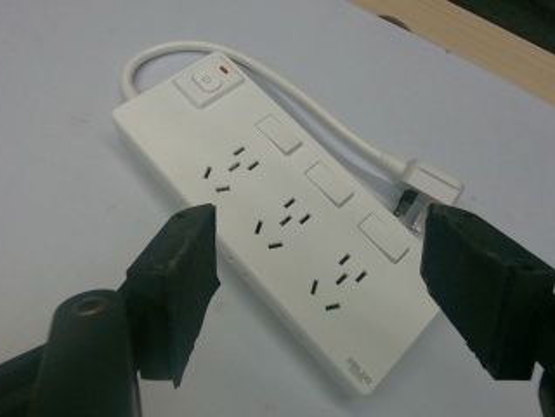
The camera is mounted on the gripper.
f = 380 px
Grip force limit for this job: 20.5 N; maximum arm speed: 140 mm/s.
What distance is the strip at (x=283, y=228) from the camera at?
Close to 8.2 in.
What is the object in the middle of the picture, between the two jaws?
It is a power strip with several sockets and switches.
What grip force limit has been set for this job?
20.5 N
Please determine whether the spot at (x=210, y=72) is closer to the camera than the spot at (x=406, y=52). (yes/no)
yes
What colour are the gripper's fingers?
The gripper's fingers are black or very dark.
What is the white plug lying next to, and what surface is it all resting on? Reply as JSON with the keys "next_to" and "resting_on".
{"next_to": "power strip", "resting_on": "pale tabletop"}
